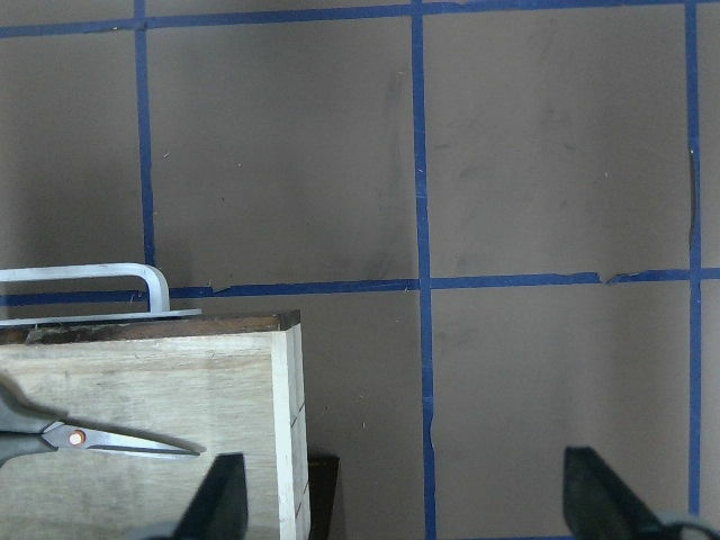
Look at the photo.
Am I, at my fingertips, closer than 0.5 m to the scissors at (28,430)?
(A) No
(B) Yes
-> B
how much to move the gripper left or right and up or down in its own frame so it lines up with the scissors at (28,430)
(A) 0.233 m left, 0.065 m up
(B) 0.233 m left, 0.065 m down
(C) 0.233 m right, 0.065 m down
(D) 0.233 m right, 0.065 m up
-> B
